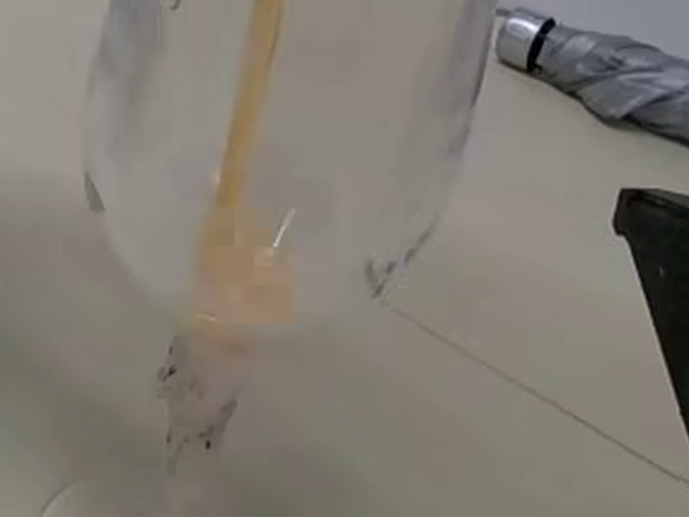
Of the point at 288,491 and the point at 639,93, the lower depth value goes to the point at 288,491.
Relative to the camera, the point at 327,508 sits at a depth of twenty-seven centimetres.
The Euclidean distance from the point at 661,221 to the point at 230,312 measures nine centimetres.
The estimated depth of the point at 8,114 from the camera is forty centimetres.
The camera sees the point at 528,73 at a depth of sixty-one centimetres.
Of the point at 661,221 and the point at 230,312, the lower depth value goes to the point at 661,221.
From the point at 327,508 to the point at 288,491 it is one centimetre.
